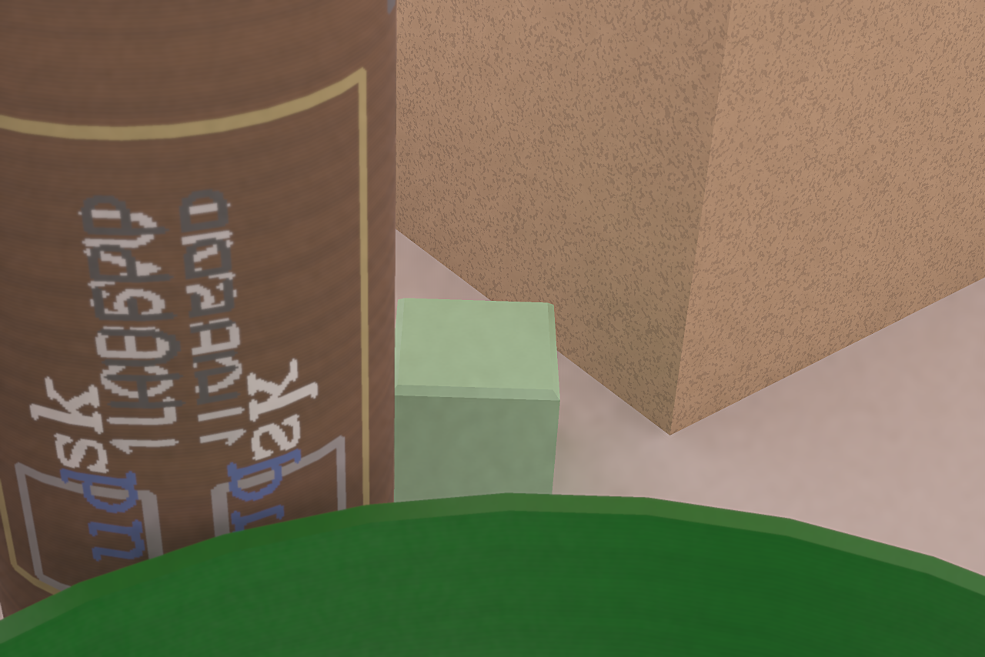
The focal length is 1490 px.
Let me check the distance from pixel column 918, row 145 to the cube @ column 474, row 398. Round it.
Best guess: 4 inches.

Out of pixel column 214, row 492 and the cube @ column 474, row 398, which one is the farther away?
My answer is the cube @ column 474, row 398.

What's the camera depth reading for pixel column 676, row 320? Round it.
Estimated at 11 inches.

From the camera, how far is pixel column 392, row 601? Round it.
Close to 7 inches.

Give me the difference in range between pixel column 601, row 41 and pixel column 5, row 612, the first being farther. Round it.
The gap is 3 inches.

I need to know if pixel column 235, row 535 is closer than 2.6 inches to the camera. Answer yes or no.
No

